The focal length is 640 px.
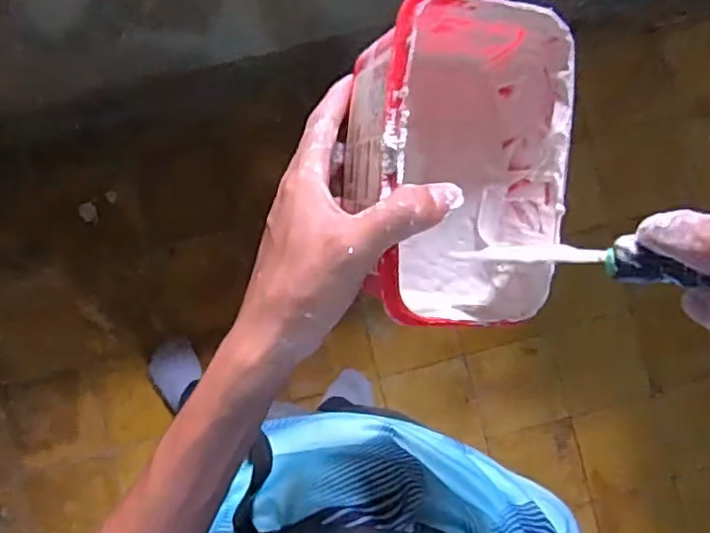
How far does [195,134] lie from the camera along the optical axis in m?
1.360

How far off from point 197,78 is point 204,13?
0.454 feet

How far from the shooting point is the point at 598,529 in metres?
1.458

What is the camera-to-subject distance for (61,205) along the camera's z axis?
135.8 cm

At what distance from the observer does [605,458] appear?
1475 mm

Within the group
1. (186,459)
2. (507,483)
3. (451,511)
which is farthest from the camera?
(507,483)

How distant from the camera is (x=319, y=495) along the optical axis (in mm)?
424

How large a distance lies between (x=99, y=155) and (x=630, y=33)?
1.187 meters

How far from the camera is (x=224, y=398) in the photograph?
306mm

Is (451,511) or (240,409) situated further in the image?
(451,511)

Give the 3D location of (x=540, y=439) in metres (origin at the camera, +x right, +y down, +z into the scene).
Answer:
(0.418, 0.397, 1.434)

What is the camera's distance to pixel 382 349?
144.6 centimetres

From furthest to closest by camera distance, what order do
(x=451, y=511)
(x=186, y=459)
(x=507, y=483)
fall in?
(x=507, y=483) → (x=451, y=511) → (x=186, y=459)

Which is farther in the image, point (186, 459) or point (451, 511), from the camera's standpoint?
point (451, 511)

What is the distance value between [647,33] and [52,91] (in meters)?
1.249

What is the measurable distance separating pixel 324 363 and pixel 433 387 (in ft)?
0.837

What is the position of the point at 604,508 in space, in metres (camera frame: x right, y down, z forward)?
(0.580, 0.569, 1.467)

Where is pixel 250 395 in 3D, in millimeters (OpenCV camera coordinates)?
(-52, 65, 312)

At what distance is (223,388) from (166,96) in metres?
1.109

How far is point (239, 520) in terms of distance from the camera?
40.4 cm

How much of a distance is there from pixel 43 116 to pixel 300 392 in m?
0.781

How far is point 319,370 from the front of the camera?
1.464 meters
